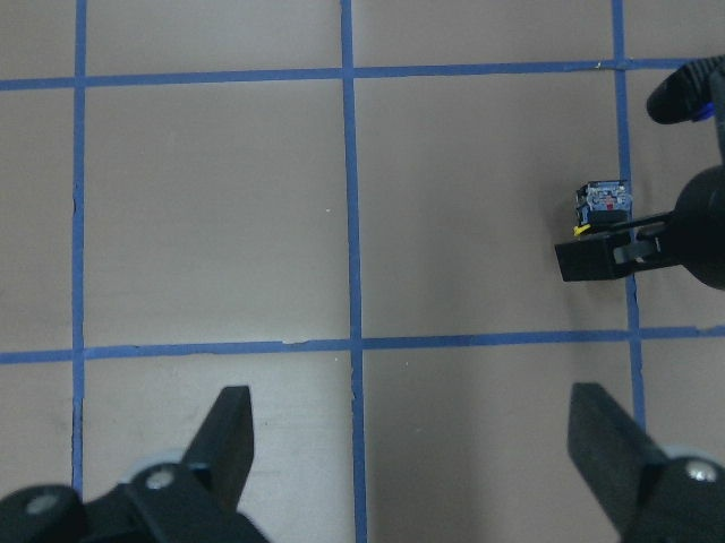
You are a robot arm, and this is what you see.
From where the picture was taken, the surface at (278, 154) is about 460 millimeters away.
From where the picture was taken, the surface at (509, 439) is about 447 millimeters away.
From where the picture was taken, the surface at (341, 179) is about 459 millimeters away.
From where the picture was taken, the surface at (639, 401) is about 449 millimeters away.
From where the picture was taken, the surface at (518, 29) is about 468 millimeters away.
